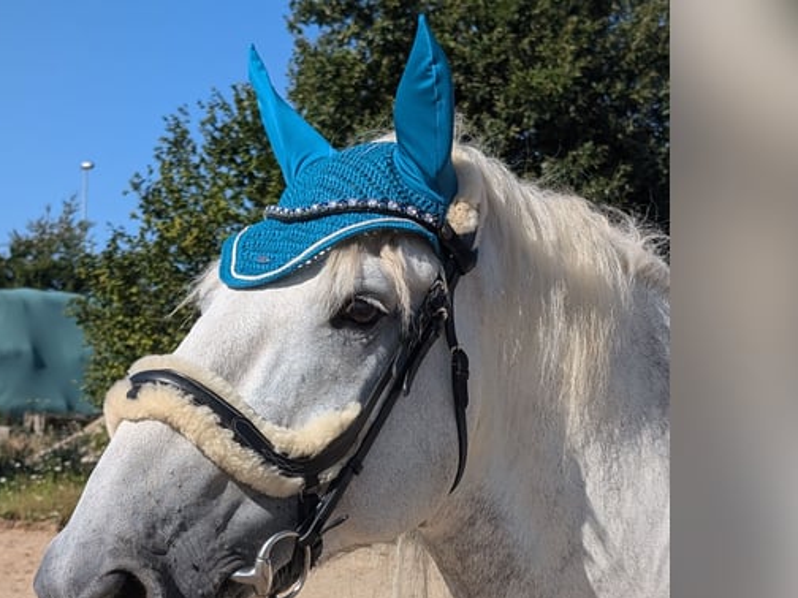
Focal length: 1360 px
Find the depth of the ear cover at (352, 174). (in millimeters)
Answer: Close to 1356 millimeters.
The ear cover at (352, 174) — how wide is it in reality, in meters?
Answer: 0.268 meters
